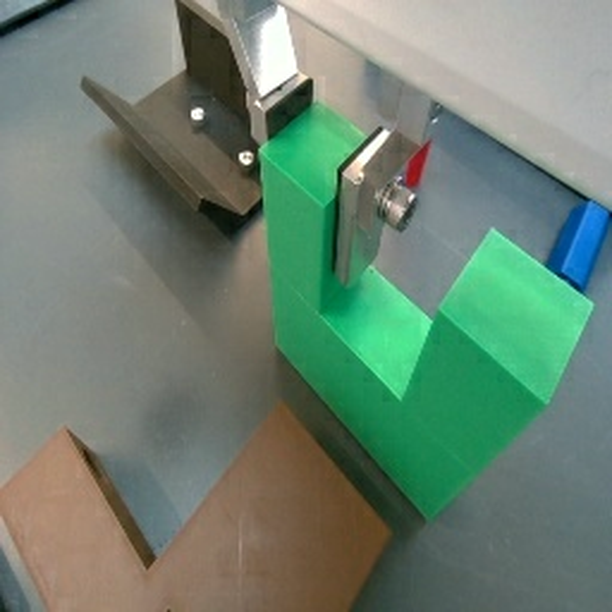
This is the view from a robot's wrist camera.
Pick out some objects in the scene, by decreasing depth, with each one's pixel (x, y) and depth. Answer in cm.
blue plastic block: [579, 242]; 21.5 cm
brown V-notched block: [283, 529]; 14.1 cm

